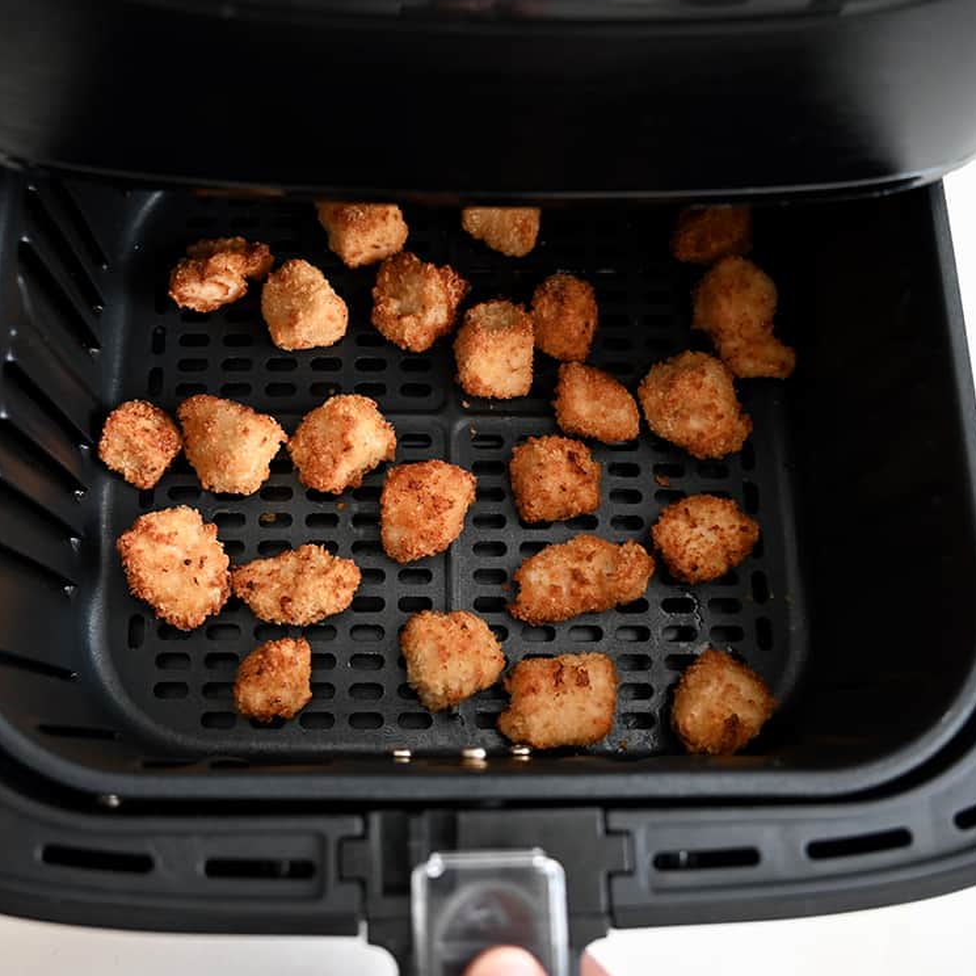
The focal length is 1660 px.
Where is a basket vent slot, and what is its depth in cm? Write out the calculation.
Pixel: (261, 869)
Endpoints: (205, 869), (316, 869)
Span in the image = 316 - 205 = 111 px
Real span: about 2.3 cm
Depth = focal length * real span / span in the image = 1660 * 2.3 / 111 = 34.4 cm
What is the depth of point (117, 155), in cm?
36.7
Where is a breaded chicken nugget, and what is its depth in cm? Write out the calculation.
Pixel: (580, 579)
Endpoints: (508, 605), (653, 560)
Span in the image = sqrt((653 - 508)^2 + (605 - 560)^2) = 152 px
Real span: about 4.1 cm
Depth = focal length * real span / span in the image = 1660 * 4.1 / 152 = 44.8 cm
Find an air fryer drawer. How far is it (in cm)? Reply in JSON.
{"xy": [163, 690], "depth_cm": 44.1}
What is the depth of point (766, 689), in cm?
43.6
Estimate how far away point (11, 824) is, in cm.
34.1
